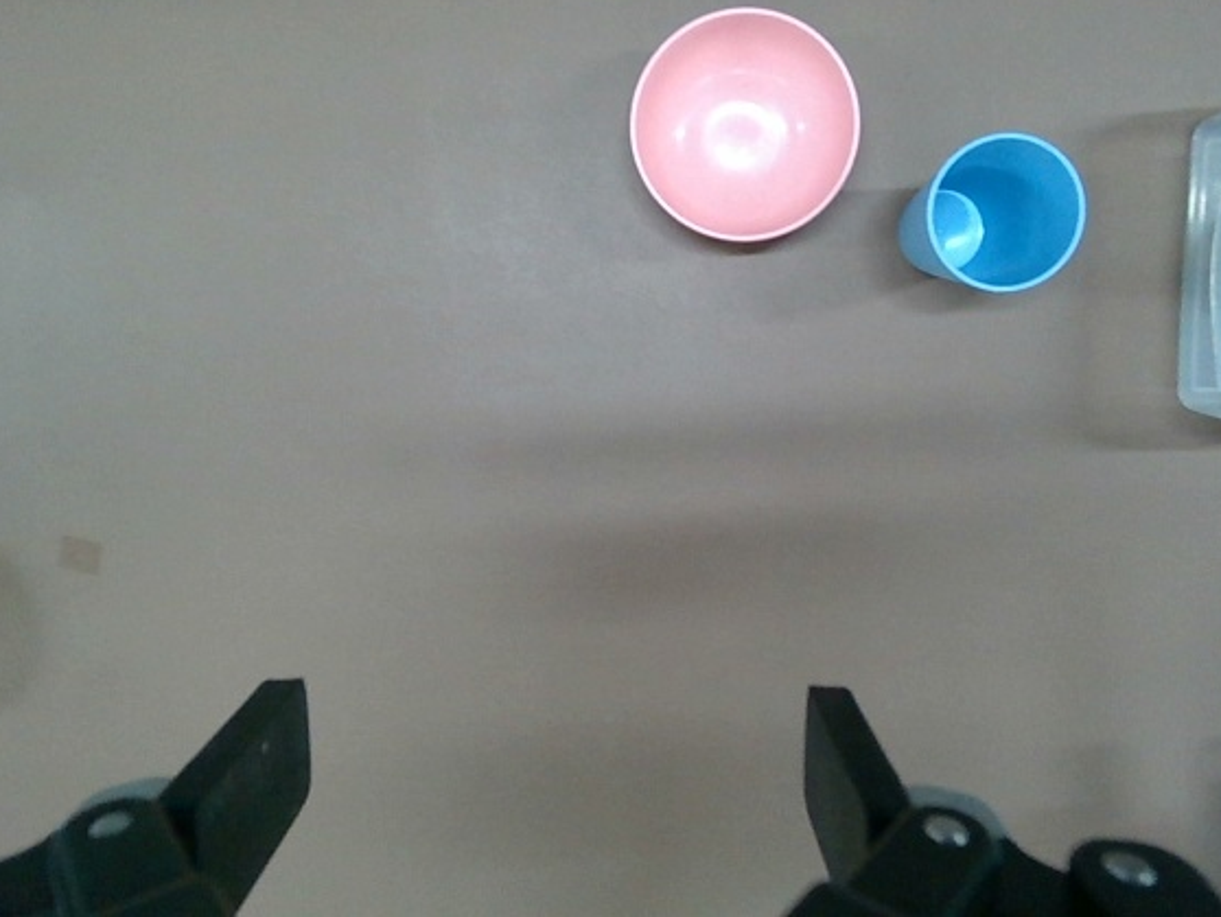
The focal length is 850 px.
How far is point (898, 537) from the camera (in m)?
0.571
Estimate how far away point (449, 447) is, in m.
0.578
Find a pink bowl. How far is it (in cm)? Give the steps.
Position in the image: (742, 117)
Edges: (745, 9), (745, 241)
Span in pixels = 241 - 9 = 232 px
Physical span ≈ 13.4 cm
Distance = focal length * physical span / span in pixels = 850 * 13.4 / 232 = 49.1 cm
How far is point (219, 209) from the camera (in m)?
0.571
